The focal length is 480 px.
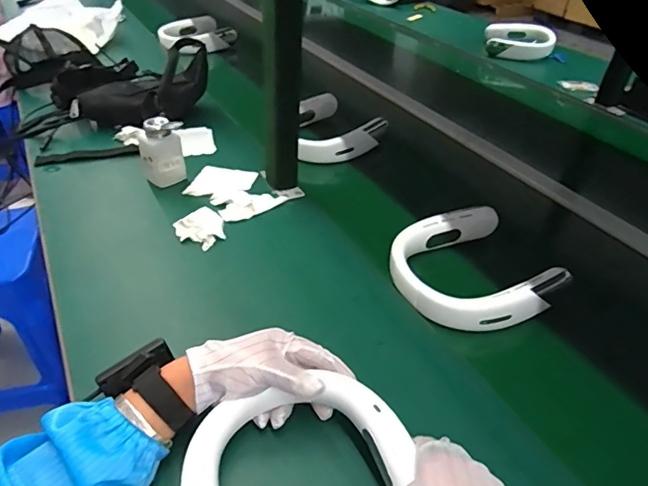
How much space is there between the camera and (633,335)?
4.128ft

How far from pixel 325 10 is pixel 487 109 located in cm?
100.8

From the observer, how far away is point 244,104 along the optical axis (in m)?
1.537

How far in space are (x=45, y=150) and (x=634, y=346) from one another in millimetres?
1449

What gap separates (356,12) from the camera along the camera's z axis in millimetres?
2133

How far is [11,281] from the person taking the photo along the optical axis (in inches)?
40.10

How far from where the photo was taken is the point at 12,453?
1.246 ft

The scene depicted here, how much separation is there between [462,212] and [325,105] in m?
0.477

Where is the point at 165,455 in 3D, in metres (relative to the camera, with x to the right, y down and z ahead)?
(-0.136, 0.183, 0.412)

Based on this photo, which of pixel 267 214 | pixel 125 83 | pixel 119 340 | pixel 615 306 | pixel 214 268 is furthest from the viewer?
pixel 615 306

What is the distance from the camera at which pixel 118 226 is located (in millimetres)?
699

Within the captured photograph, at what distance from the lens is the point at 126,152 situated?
0.878 meters

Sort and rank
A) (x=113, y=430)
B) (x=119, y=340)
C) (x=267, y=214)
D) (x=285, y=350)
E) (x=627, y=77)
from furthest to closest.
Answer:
(x=627, y=77), (x=267, y=214), (x=119, y=340), (x=285, y=350), (x=113, y=430)

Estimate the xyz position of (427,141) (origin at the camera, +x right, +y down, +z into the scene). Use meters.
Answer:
(0.268, -0.264, 1.239)

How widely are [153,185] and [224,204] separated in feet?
0.431

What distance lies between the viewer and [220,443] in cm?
41.2

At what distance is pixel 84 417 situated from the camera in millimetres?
388

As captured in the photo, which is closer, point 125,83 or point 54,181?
point 54,181

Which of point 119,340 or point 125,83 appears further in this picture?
point 125,83

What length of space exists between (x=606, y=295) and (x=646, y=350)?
0.174m

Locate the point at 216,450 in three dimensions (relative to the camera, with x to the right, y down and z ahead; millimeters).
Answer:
(-91, 176, 406)

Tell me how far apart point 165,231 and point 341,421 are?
15.00 inches

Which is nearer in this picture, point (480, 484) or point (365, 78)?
point (480, 484)
